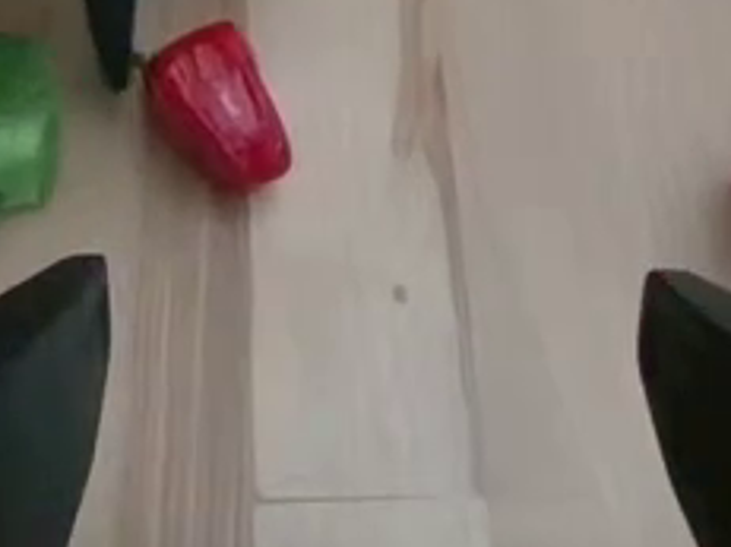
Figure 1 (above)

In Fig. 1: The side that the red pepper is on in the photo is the left.
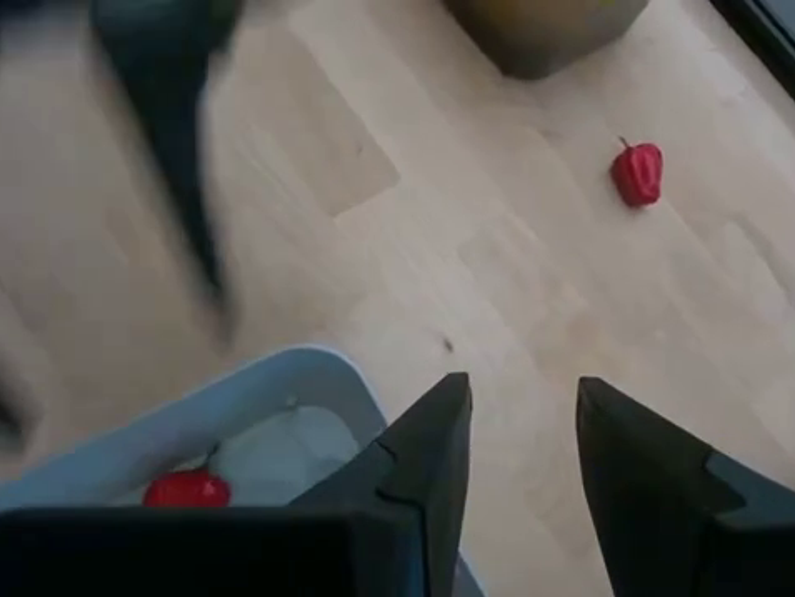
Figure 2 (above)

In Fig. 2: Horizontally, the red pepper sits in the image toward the right.
